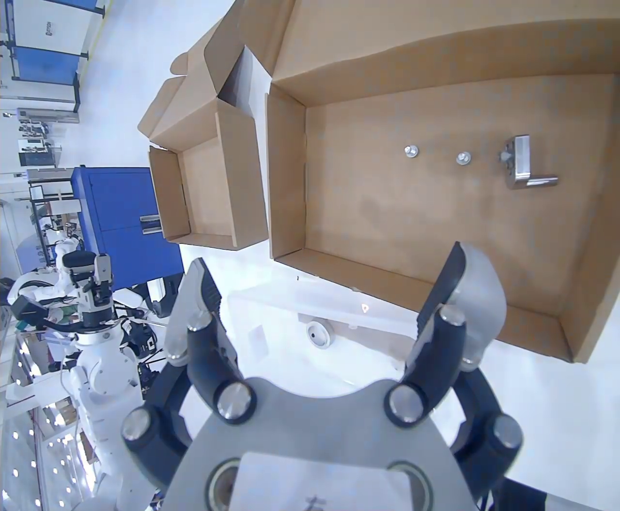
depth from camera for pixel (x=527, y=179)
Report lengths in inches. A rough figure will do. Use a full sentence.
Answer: Along the camera's viewing axis, pixel (x=527, y=179) is 7in out.
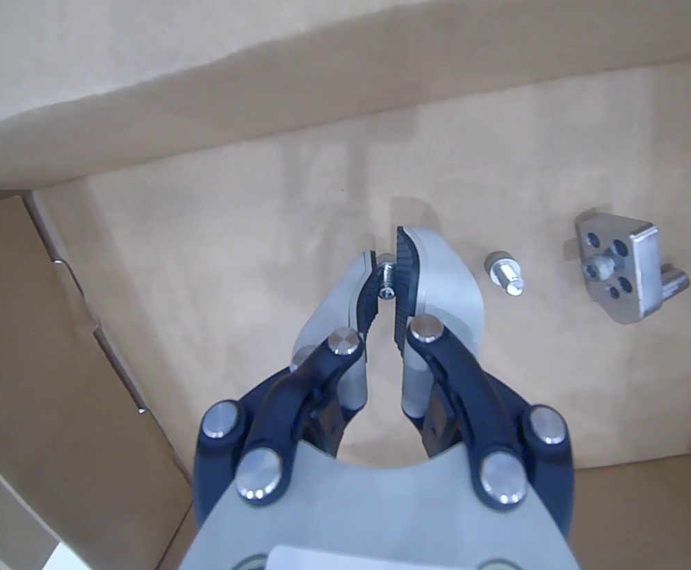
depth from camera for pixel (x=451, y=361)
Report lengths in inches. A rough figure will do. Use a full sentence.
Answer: Along the camera's viewing axis, pixel (x=451, y=361) is 3in out.
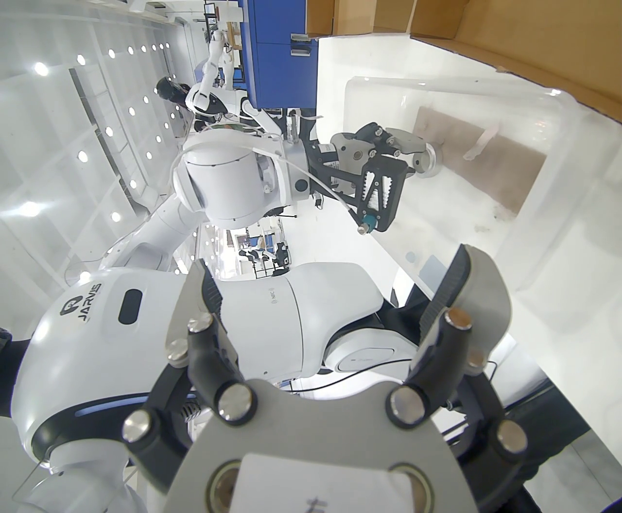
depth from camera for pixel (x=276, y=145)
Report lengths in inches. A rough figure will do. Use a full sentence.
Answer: Along the camera's viewing axis, pixel (x=276, y=145) is 10in out.
